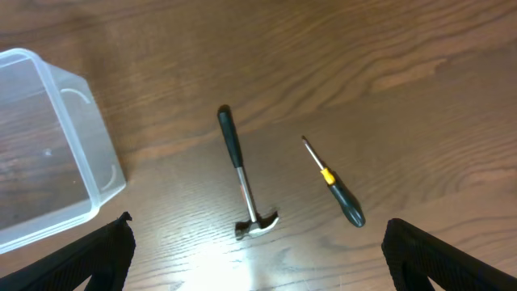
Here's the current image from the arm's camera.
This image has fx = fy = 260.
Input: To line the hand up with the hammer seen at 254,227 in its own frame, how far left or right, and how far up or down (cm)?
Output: To center the hammer seen at 254,227 on the tool axis, the gripper moves 0.4 cm to the left and 19.2 cm down.
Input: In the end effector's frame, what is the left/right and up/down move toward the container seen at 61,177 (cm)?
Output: Shift 27.3 cm to the left and 12.1 cm down.
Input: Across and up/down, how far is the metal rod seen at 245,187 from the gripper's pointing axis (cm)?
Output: To line the gripper up with the metal rod seen at 245,187 in its own frame, it should move 1.7 cm to the left and 13.9 cm down.
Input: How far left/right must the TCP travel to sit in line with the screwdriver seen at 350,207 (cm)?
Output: Probably 13.2 cm to the right.
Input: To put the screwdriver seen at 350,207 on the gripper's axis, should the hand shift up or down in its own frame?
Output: You'd move down.
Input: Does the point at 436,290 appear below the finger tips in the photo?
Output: Yes.
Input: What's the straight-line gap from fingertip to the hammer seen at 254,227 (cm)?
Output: 29.1 cm, roughly.
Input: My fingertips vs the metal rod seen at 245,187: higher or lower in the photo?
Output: In the photo, the fingertips appear lower than the metal rod seen at 245,187.
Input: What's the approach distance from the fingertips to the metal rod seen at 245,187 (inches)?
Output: That'd be 9.5 in.
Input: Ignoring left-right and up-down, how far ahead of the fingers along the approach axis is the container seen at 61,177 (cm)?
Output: Estimated 23.7 cm.
